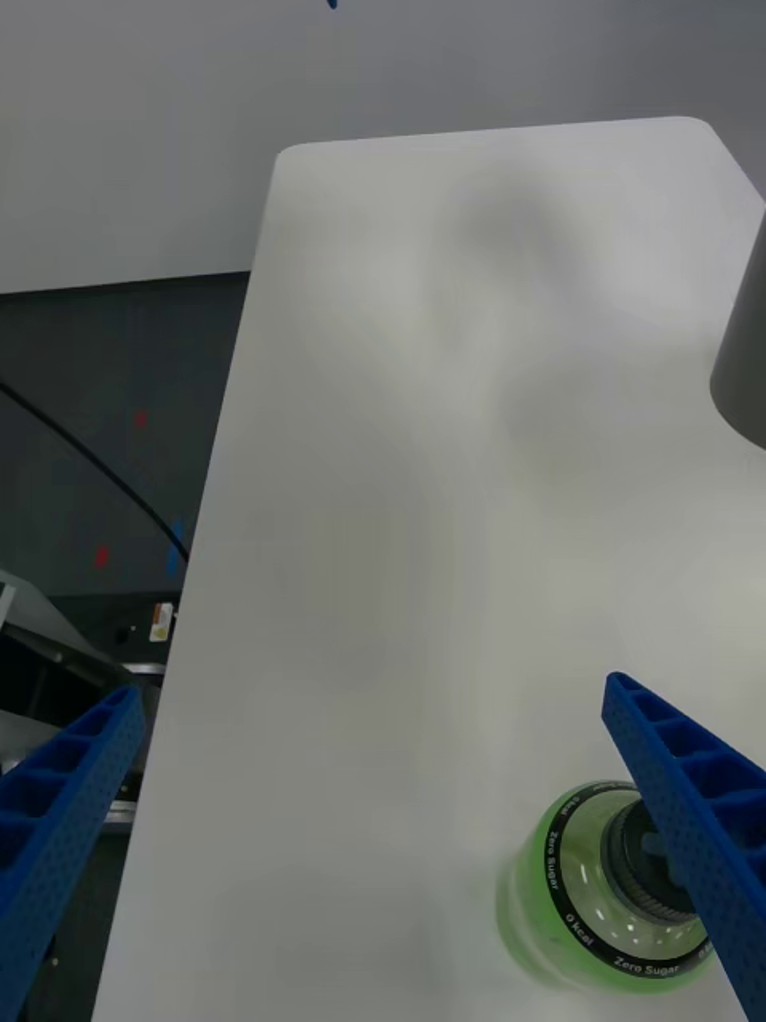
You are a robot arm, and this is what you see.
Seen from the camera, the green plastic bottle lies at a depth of 7.4 inches.
